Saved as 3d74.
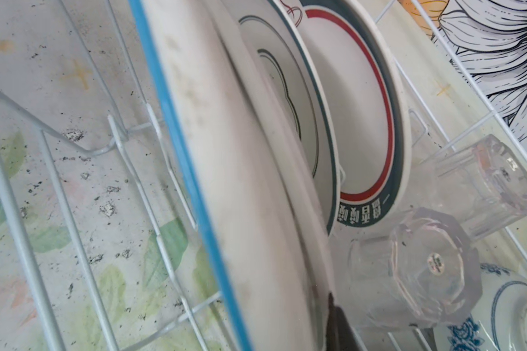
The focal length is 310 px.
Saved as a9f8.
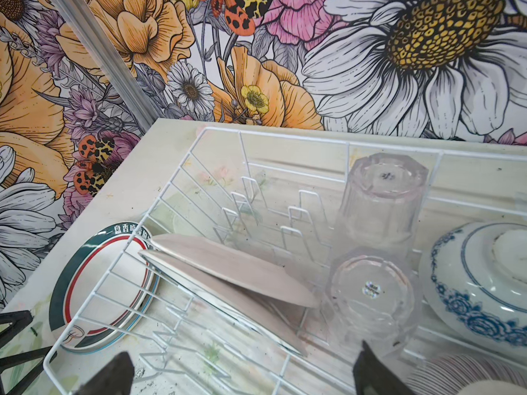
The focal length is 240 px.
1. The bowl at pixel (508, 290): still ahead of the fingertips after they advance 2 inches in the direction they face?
yes
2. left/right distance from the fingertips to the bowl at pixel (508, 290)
8.0 inches to the right
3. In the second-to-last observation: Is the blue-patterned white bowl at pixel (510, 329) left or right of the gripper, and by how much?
6.2 inches to the right
